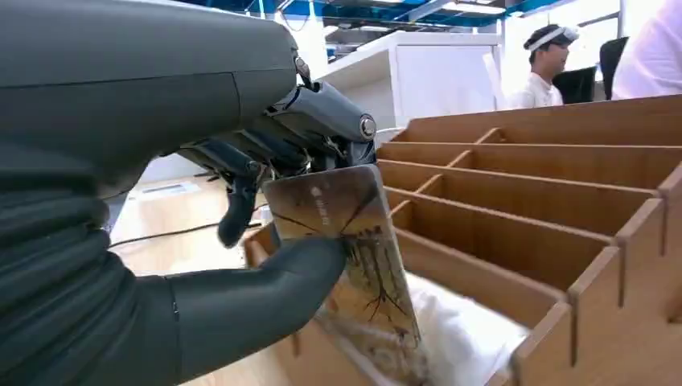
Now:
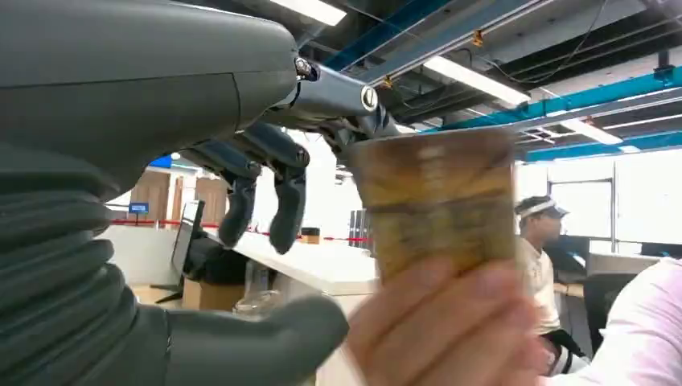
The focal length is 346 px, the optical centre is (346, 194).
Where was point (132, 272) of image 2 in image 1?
[175, 169]
